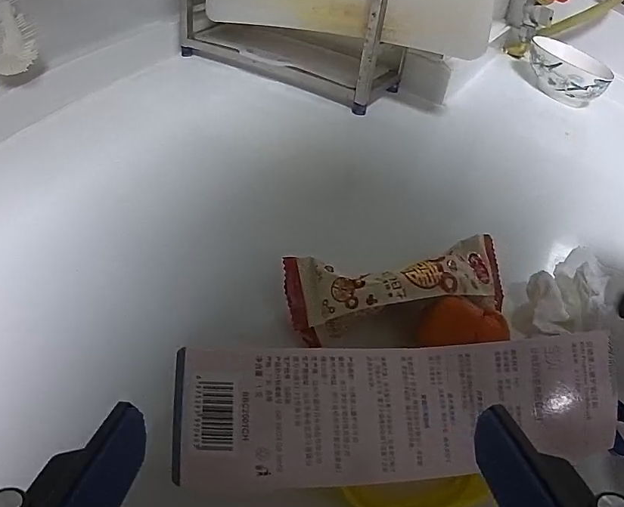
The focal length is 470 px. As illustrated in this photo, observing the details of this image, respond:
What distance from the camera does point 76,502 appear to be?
0.226ft

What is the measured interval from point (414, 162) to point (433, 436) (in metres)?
0.234

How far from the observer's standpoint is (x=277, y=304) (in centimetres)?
23.6

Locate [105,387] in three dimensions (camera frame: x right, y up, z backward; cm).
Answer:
(-9.4, -6.0, -19.0)

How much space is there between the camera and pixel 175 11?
16.77 inches

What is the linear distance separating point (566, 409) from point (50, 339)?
24.3 cm

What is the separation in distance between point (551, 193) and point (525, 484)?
32.7cm

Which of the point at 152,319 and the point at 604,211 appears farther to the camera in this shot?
the point at 604,211

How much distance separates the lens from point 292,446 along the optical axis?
15.6cm

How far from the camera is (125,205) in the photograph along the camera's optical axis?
10.92 inches

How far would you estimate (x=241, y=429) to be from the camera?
156 mm

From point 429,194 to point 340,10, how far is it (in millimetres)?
172

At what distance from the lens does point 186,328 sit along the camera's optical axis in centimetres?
21.9

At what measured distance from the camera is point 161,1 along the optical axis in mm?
403

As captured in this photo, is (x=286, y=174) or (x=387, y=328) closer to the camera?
(x=387, y=328)

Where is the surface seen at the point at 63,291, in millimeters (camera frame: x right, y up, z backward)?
(-134, -19, -224)

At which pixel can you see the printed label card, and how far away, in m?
[387, 412], 0.167 m

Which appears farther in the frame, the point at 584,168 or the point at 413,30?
the point at 584,168
